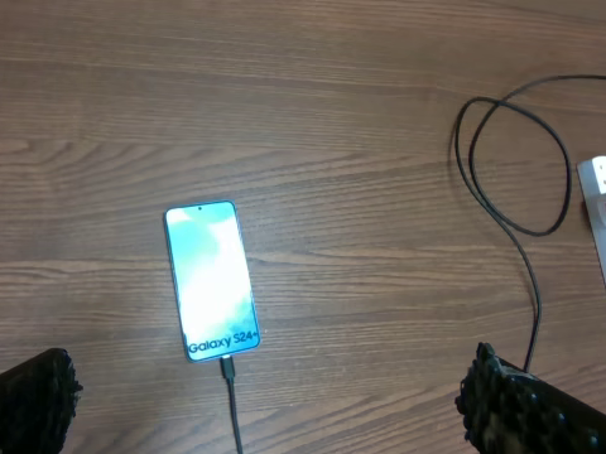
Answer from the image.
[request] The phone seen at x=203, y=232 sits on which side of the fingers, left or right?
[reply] left
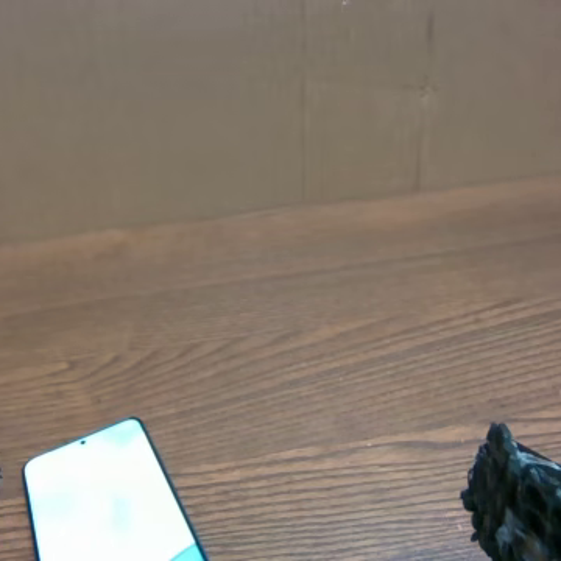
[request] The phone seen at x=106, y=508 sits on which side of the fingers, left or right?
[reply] left
